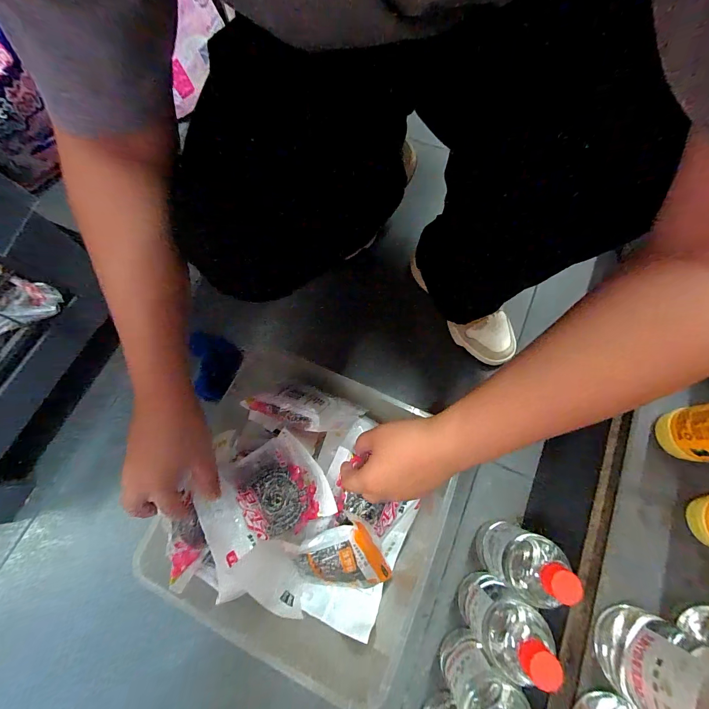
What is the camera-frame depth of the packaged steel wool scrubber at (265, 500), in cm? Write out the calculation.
Opposite edges: (203, 532), (320, 467)
True size parallel to the image plane ≈ 16.0 cm
Size in the image = √((320 − 203)² + (532 − 467)²) = 134 px
Focal length ≈ 320 px
Distance from the camera = focal length × true size ÷ size in the image = 320 × 16.0 ÷ 134 = 38.2 cm
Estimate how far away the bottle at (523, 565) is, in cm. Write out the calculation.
Opposite edges: (480, 526), (579, 601)
True size parallel to the image plane ≈ 15.1 cm
Size in the image = √((579 − 480)² + (601 − 526)²) = 124 px
Distance from the camera = focal length × true size ÷ size in the image = 320 × 15.1 ÷ 124 = 39.0 cm
